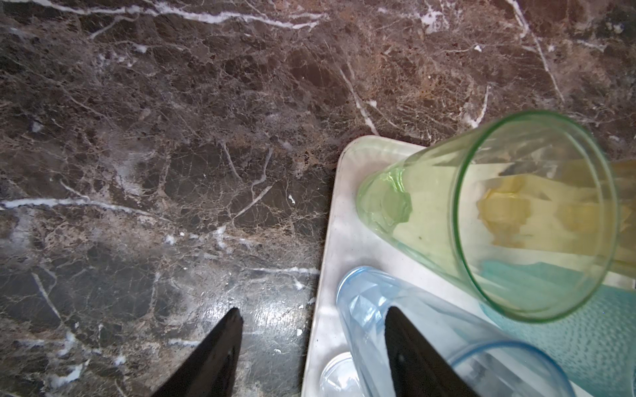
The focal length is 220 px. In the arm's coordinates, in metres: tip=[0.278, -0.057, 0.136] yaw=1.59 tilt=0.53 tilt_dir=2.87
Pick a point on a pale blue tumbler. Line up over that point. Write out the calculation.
Pale blue tumbler: at (487, 349)
Where the gripper would land: (288, 253)
Gap right in the image ≈ 0.069 m
Gap up in the image ≈ -0.008 m
Image right, in the arm's axes = (cos(yaw), sin(yaw)) = (cos(1.59), sin(1.59)) = (-0.019, 1.000)
Image up, in the arm's axes = (-sin(yaw), cos(yaw)) = (-1.000, -0.019)
Move = gap right × image right + gap up × image up = 0.069 × (-0.019, 1.000) + (-0.008) × (-1.000, -0.019) = (0.007, 0.069) m
Goal = tip + move = (0.278, -0.057) + (0.007, 0.069) = (0.285, 0.012) m
Length of the move = √(0.007² + 0.069²) = 0.069 m
Lined up before the move (within 0.02 m)? 0.069 ≥ 0.02, so no
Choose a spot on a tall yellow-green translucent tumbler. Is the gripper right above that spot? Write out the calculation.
Tall yellow-green translucent tumbler: at (445, 214)
Where the gripper would land: (288, 253)
Gap right in the image ≈ 0.054 m
Gap up in the image ≈ 0.042 m
Image right, in the arm's axes = (cos(yaw), sin(yaw)) = (cos(1.59), sin(1.59)) = (-0.019, 1.000)
Image up, in the arm's axes = (-sin(yaw), cos(yaw)) = (-1.000, -0.019)
Move = gap right × image right + gap up × image up = 0.054 × (-0.019, 1.000) + 0.042 × (-1.000, -0.019) = (-0.043, 0.053) m
Goal = tip + move = (0.278, -0.057) + (-0.043, 0.053) = (0.235, -0.004) m
Length of the move = √((-0.043)² + 0.053²) = 0.068 m
Lined up (within 0.02 m)? 0.068 ≥ 0.02, so no
